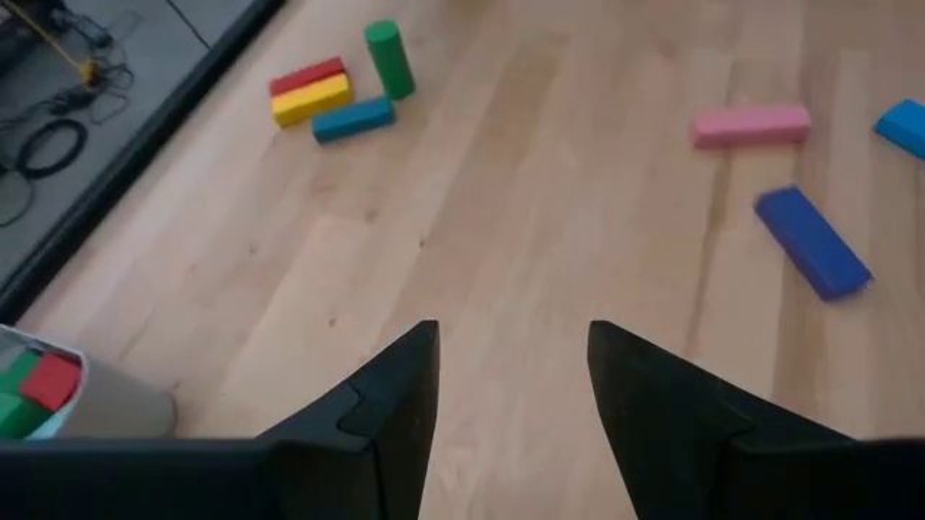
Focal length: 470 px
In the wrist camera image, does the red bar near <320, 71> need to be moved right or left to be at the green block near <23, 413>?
left
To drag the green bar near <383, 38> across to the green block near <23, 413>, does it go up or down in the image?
down
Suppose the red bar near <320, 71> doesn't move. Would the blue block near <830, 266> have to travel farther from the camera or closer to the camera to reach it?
farther
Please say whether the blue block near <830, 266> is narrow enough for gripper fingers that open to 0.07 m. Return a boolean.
True
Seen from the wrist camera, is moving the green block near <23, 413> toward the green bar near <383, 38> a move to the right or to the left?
right
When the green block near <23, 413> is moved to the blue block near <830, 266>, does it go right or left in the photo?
right
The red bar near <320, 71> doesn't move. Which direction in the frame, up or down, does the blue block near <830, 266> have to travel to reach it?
up
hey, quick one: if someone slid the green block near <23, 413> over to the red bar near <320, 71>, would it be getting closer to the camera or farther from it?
farther
